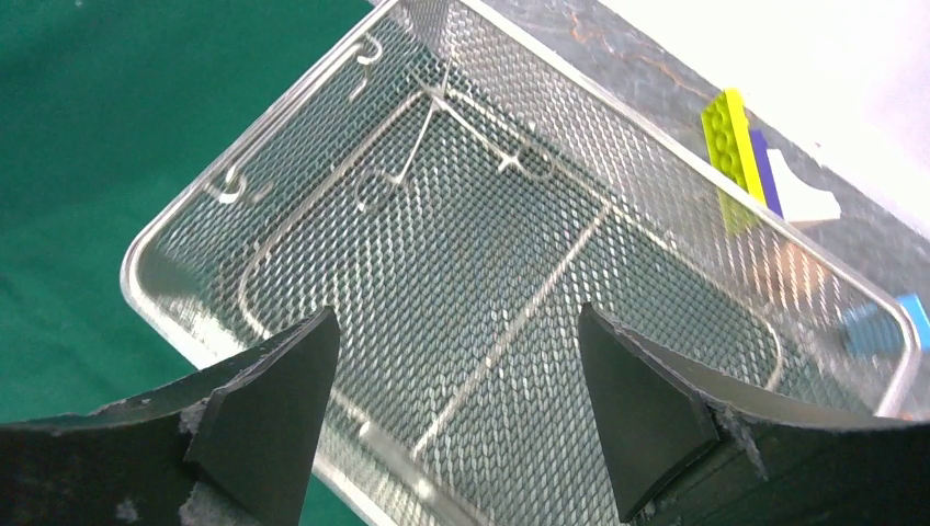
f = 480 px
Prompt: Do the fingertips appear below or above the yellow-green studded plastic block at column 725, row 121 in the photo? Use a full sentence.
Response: In the photo, the fingertips are below the yellow-green studded plastic block at column 725, row 121.

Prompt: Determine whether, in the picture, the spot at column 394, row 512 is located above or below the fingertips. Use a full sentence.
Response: In the picture, the spot at column 394, row 512 is below the fingertips.

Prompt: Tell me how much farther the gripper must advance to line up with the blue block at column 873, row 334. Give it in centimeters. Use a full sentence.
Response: To be level with the blue block at column 873, row 334, the gripper must still advance 5.7 cm.

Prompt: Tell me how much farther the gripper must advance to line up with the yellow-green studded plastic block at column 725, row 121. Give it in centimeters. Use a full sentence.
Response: To be level with the yellow-green studded plastic block at column 725, row 121, the gripper must still advance 20.2 cm.

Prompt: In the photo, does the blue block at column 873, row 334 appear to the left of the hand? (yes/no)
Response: No.

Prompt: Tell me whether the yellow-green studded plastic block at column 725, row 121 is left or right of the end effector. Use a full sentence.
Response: To reach the yellow-green studded plastic block at column 725, row 121, the hand has to go right.

